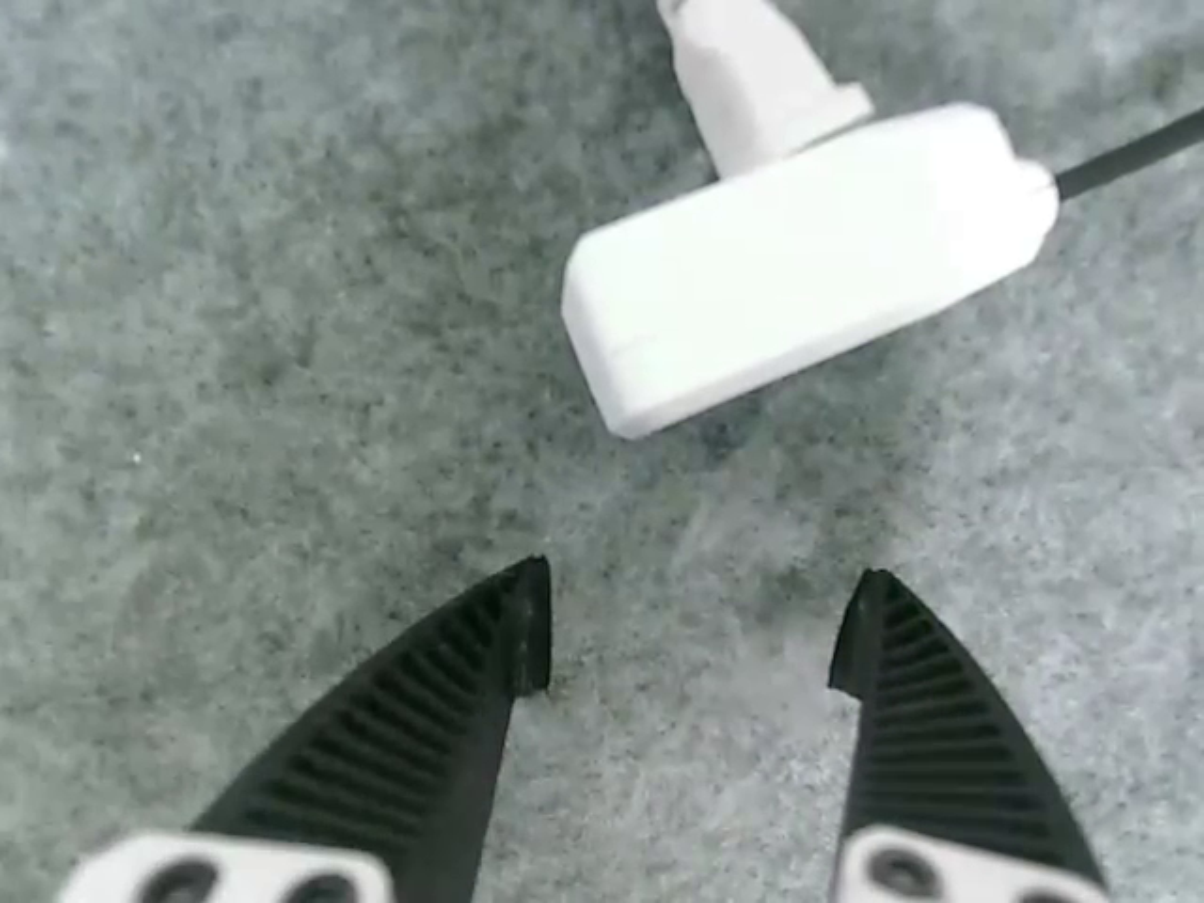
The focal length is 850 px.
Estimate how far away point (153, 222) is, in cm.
11.5
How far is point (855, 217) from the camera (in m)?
0.087
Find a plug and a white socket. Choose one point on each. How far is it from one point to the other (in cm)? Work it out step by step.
Plug: at (753, 66), depth ≈ 9.5 cm
White socket: at (809, 254), depth ≈ 8.6 cm
Gap across the image ≈ 2.4 cm
Depth gap = 9.5 - 8.6 = 0.9 cm
Distance = √(gap across the image² + depth gap²) = √(2.4² + 0.9²) = 2.6 cm
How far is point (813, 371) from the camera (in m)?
0.123
